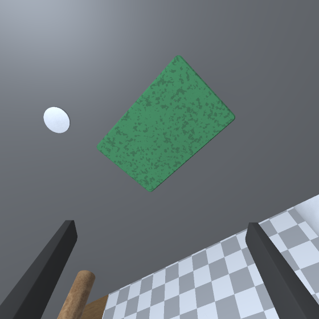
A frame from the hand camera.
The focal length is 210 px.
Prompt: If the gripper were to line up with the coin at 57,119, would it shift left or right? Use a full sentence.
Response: The side of the gripper that the coin at 57,119 is on is the left.

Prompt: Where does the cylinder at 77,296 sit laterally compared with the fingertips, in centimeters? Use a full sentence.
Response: Compared with the fingertips, the cylinder at 77,296 sits off to the side by 10.3 cm left.

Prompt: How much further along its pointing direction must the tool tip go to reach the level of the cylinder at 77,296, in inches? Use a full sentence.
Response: In the gripper's forward direction, the gap from the tips to the cylinder at 77,296 measures 2.8 in.

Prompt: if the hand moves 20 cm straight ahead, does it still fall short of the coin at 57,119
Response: no

